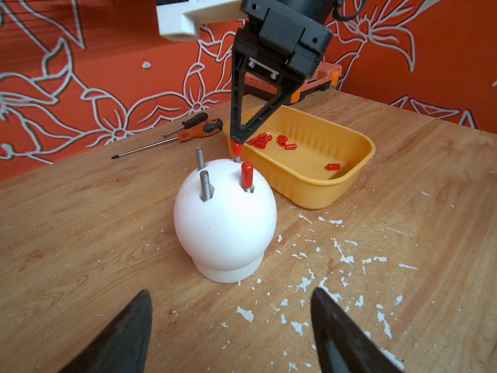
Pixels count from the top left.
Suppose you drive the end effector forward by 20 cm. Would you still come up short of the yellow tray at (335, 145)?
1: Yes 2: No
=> 1
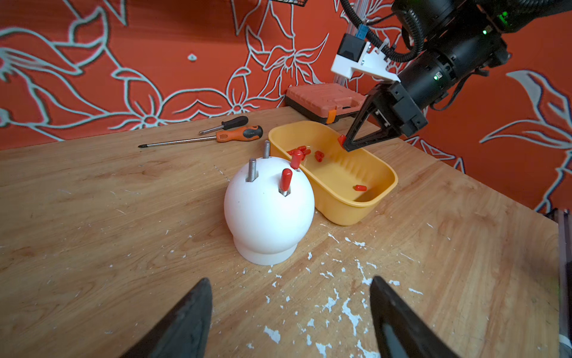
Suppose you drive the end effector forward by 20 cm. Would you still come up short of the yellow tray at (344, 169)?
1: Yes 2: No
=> 1
